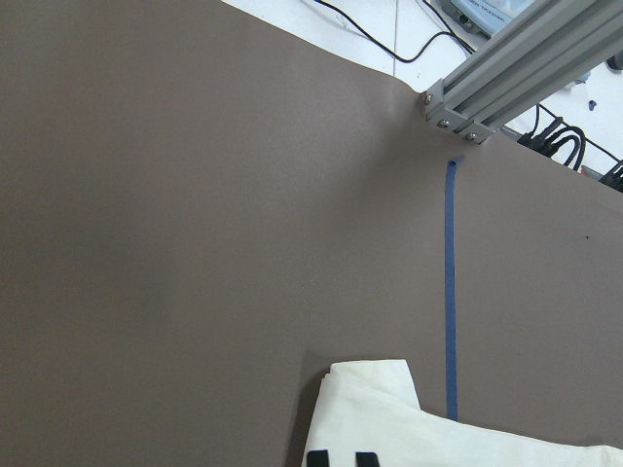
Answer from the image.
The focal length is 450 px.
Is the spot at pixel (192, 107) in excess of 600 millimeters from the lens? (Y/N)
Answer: N.
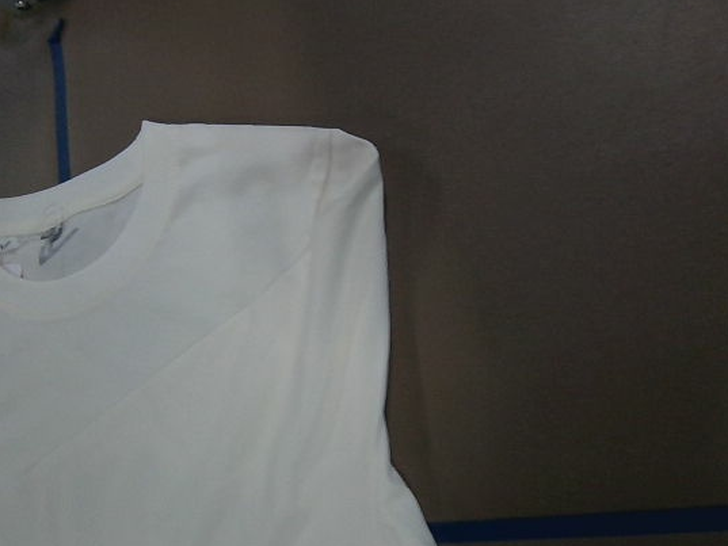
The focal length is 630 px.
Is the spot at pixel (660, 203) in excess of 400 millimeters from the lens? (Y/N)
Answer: N.
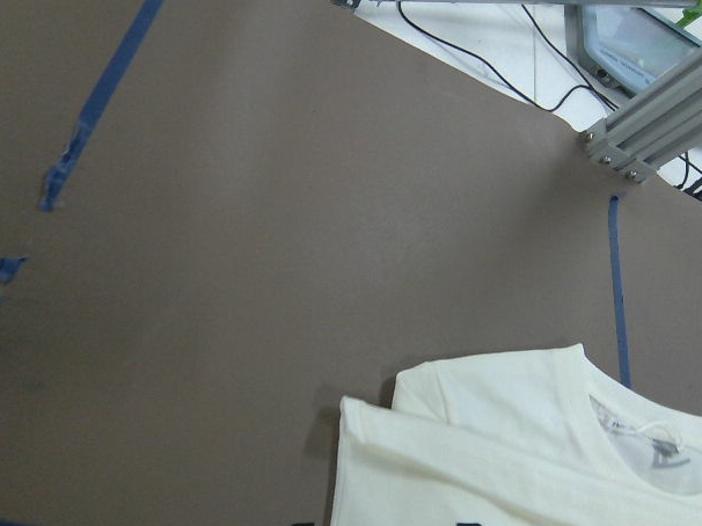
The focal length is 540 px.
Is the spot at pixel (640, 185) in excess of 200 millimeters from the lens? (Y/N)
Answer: Y.
